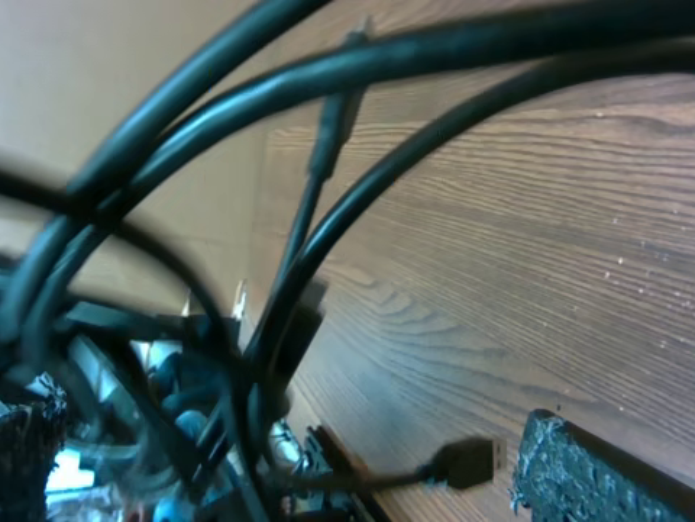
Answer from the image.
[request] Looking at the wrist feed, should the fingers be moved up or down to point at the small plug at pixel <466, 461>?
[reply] Down.
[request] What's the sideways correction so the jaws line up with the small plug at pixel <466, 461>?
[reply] Right by 128 mm.
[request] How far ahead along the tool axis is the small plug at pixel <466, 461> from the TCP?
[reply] 185 mm.
